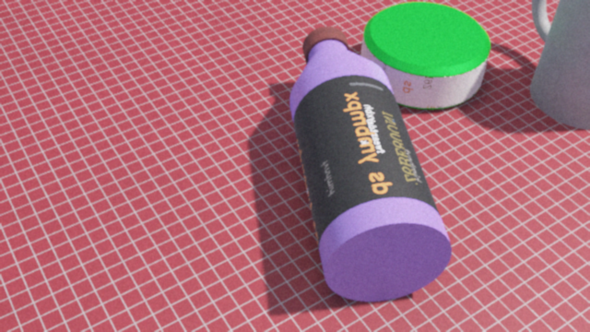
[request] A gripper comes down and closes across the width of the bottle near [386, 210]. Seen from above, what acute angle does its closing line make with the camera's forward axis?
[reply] 82 deg.
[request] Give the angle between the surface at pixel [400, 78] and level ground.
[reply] 90 deg.
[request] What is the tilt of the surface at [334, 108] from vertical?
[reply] 66 deg.
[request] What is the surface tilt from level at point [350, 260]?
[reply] 90 deg.
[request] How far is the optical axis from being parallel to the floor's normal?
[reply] 45 deg.
